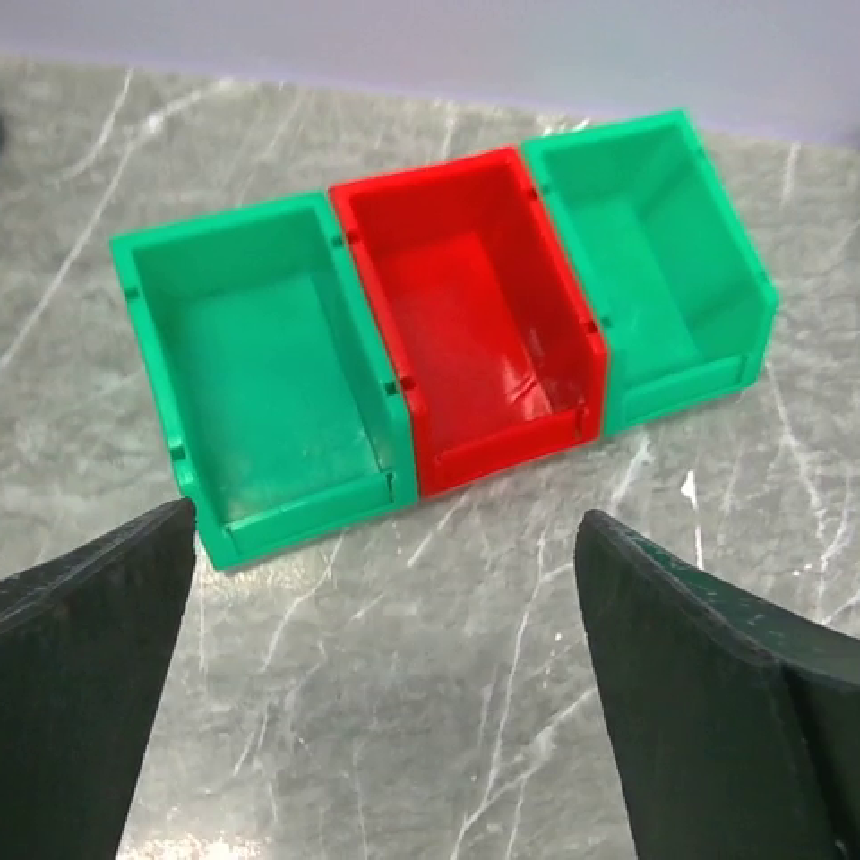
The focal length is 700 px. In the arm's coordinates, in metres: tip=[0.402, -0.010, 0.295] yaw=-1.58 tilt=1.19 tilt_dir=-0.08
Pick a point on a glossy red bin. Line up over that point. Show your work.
Glossy red bin: at (495, 344)
Spot straight below the gripper: (325, 602)
Offset right in the picture ≈ 0.106 m
Offset up in the picture ≈ 0.170 m
Picture right, in the arm's axes = (cos(yaw), sin(yaw)) = (cos(-1.58), sin(-1.58)) = (-0.009, -1.000)
Picture up, in the arm's axes = (-sin(yaw), cos(yaw)) = (1.000, -0.009)
Move = offset right × picture right + offset up × picture up = 0.106 × (-0.009, -1.000) + 0.170 × (1.000, -0.009) = (0.169, -0.108) m
New position = tip + move = (0.402, -0.010) + (0.169, -0.108) = (0.571, -0.118) m
Distance to move = √(0.169² + (-0.108)²) = 0.201 m
Lined up to begin with (within 0.02 m)? 0.201 ≥ 0.02, so no
